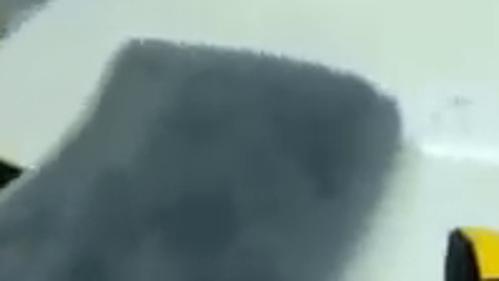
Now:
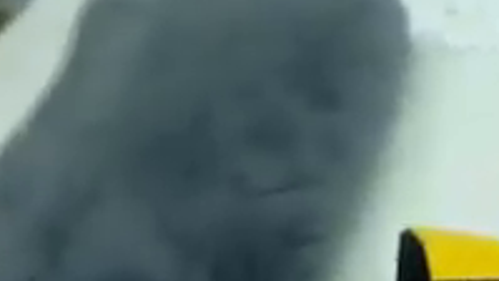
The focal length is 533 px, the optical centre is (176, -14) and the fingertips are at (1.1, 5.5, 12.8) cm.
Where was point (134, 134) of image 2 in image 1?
[150, 188]
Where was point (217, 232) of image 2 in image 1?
out of view
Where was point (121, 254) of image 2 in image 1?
out of view
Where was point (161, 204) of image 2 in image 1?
[173, 257]
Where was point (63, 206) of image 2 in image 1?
[83, 244]
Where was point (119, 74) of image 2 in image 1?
[140, 130]
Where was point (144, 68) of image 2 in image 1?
[163, 129]
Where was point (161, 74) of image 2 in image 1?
[179, 137]
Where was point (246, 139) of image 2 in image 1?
[252, 211]
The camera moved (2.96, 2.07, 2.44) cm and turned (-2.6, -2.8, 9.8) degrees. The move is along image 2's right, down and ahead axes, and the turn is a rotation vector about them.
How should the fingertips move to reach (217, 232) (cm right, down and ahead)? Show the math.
In image 1: out of view, so can't triangulate
Depth ≈ 13.9 cm
Right of the camera ≈ 1.1 cm
Down from the camera ≈ 6.9 cm
From the fingertips = (right, down, depth) - fingertips = (1.1, 6.9, 13.9) - (1.1, 5.5, 12.8) = (0.0, 1.4, 1.1) cm
Between the fingers? maybe
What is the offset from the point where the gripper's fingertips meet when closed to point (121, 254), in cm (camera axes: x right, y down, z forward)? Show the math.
In image 1: out of view, so can't triangulate
Depth ≈ 14.5 cm
Right of the camera ≈ -1.7 cm
Down from the camera ≈ 8.0 cm
From the fingertips = (right, down, depth) - fingertips = (-1.7, 8.0, 14.5) - (1.1, 5.5, 12.8) = (-2.8, 2.5, 1.7) cm
Between the fingers? no
